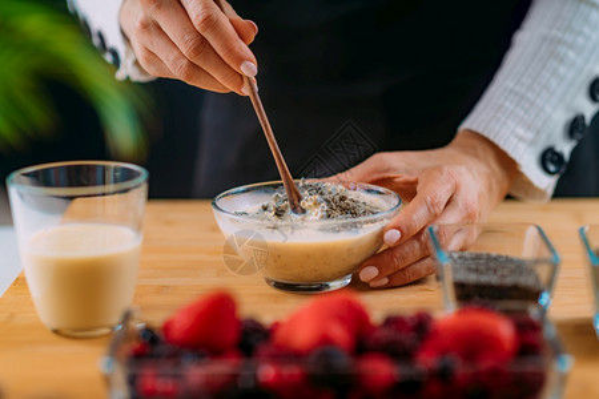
Query: What size is the glass of milk at [80, 241] along its longest edge? (Unit: cm)
Result: I'd say 10.3 cm.
Query: Measure longest side of the raspberry at [392, 342]. (Unit: cm)
Result: Around 2.6 cm long.
Query: What width must the gripper clear to close on the glass of milk at [80, 241]? (Unit: cm)
Result: Probably around 7.1 cm.
Query: Need depth of the glass bowl at [300, 238] from the camera. (Unit: cm)
Result: Somewhere near 71.5 cm.
Query: Can you tell me whether the raspberry at [392, 342] or the glass of milk at [80, 241] is closer to the camera?
Result: The raspberry.
Query: Need the farther of the strawberry at [471, 337] and the wooden spoon at [274, 148] from the camera.
Result: The wooden spoon, it's more distant.
Query: Could you tell me how far apart the wooden spoon at [274, 148] and the strawberry at [471, 337] really are? (Unit: cm)
Result: It comes to 25.3 cm.
